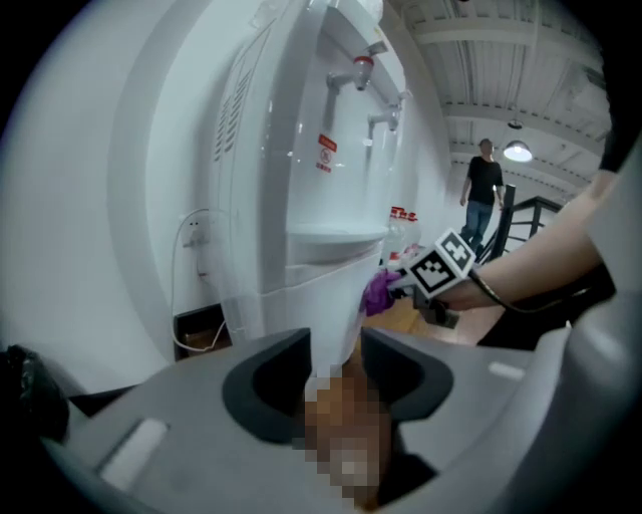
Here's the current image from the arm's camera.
<question>Quick one: the spot at pixel (359, 292) or the spot at pixel (223, 156), which is farther out from the camera?</question>
<answer>The spot at pixel (359, 292).</answer>
<question>Who is nearer to the camera, the spot at pixel (278, 343) or the cloth at pixel (377, 293)?</question>
<answer>The spot at pixel (278, 343).</answer>
<question>Not the pixel distance, the real one: how far is the cloth at pixel (377, 293) from the spot at pixel (223, 156) (cm)?</question>
<answer>37.1 centimetres.</answer>
<question>Could you estimate how far the dispenser at pixel (300, 180) is from the camera (cm)?</question>
<answer>15.6 centimetres.</answer>
<question>How far does the camera sit from the spot at pixel (400, 213) (cm)?</question>
<answer>96.6 centimetres.</answer>
<question>Depth estimate for the spot at pixel (370, 195), please. (in cm)</question>
<answer>28.0 centimetres.</answer>
<question>Any idea how far the spot at pixel (400, 213) is from the dispenser at pixel (300, 180) (cm)?</question>
<answer>99.6 centimetres.</answer>
